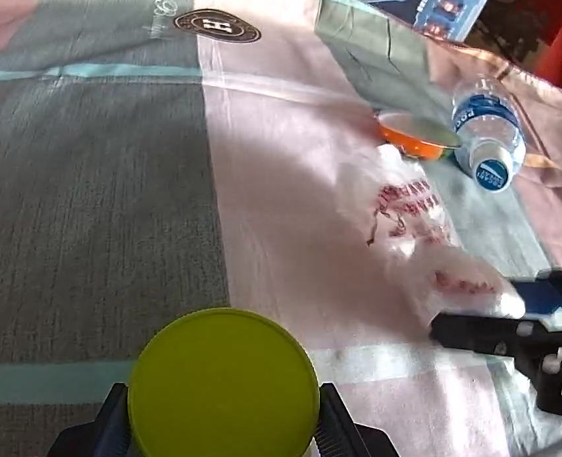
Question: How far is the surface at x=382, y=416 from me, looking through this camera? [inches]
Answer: The depth is 6 inches.

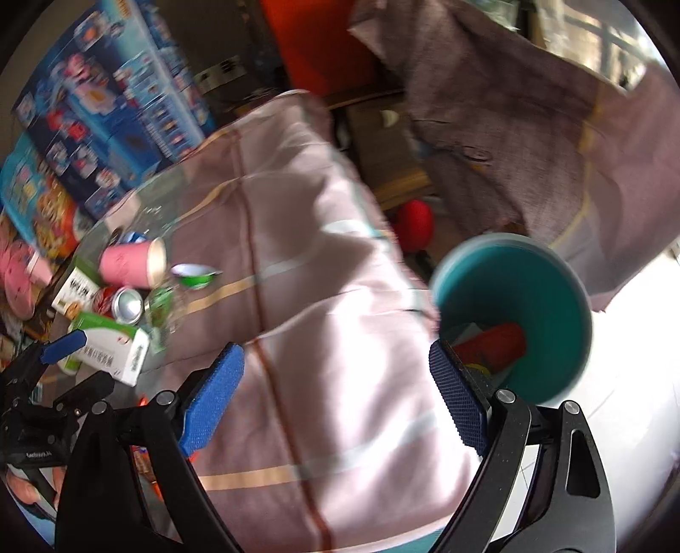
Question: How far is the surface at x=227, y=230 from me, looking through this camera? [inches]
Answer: The depth is 13 inches.

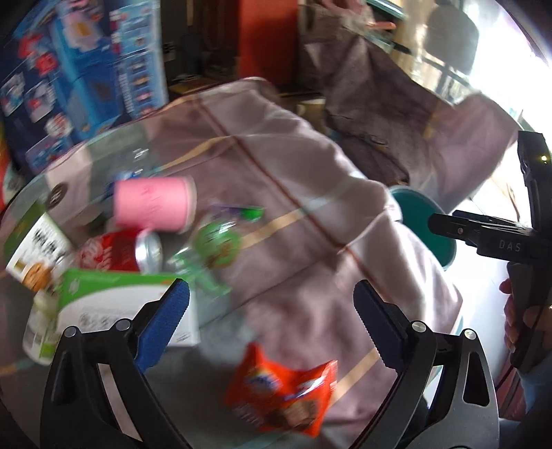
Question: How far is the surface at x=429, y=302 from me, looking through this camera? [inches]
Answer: The depth is 8 inches.

